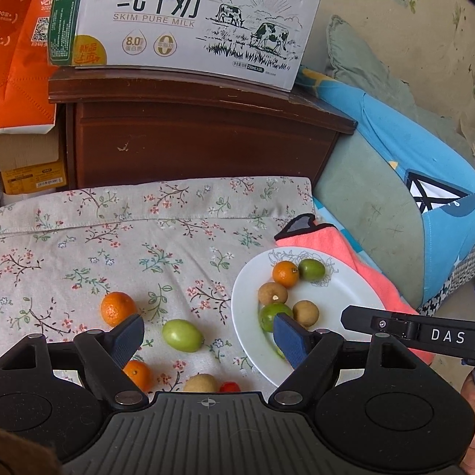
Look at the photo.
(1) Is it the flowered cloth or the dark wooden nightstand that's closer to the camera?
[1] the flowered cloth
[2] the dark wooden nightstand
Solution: 1
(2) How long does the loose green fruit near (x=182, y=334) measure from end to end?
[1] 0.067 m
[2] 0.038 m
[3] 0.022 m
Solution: 2
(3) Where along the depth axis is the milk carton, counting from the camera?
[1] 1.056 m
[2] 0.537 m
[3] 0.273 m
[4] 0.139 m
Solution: 3
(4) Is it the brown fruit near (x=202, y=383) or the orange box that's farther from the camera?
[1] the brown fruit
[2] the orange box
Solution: 2
